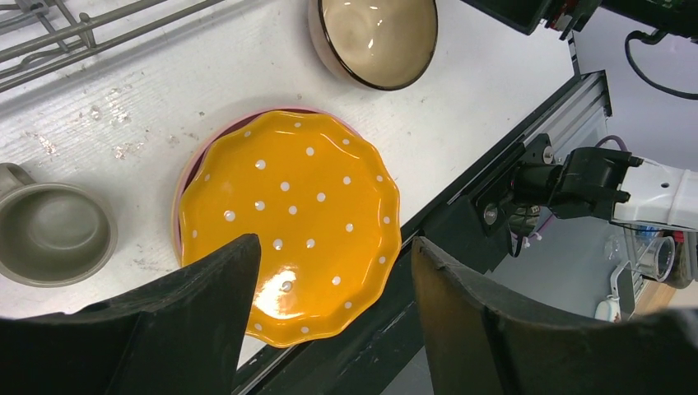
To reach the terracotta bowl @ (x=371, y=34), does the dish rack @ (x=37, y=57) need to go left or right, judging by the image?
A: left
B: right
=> B
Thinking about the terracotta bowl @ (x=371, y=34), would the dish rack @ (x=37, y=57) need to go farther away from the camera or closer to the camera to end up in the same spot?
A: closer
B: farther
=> B
